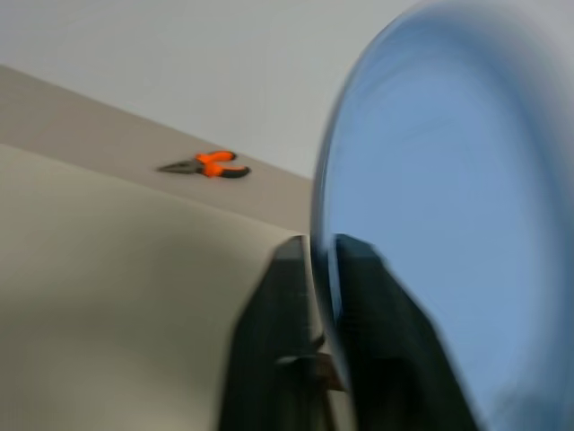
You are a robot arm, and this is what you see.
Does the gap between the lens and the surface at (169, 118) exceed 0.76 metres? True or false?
false
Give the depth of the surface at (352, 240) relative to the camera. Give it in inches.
3.4 inches
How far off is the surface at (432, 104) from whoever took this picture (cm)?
15.5 centimetres
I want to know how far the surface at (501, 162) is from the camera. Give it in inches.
7.3 inches
